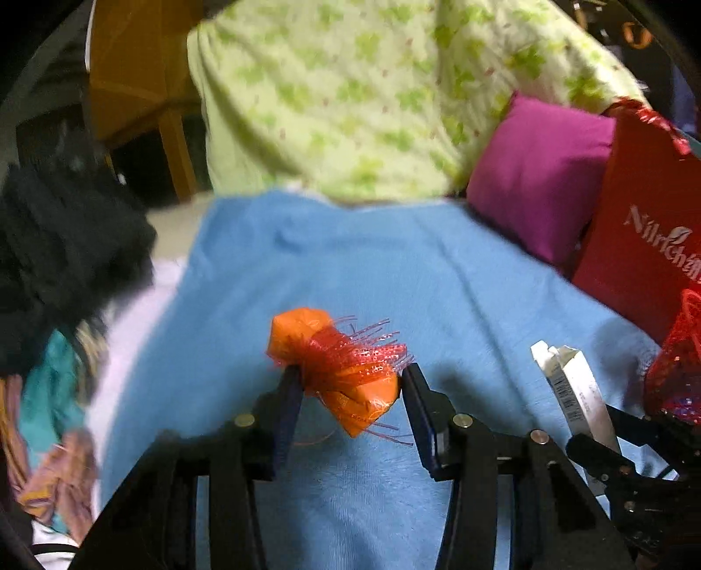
<question>Depth of the blue fabric-covered bed at pixel (350, 262) from the viewer (cm)? Digits only.</question>
<answer>46.8</answer>
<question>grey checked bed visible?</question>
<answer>no</answer>
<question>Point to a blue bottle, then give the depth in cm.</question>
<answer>blue bottle not found</answer>
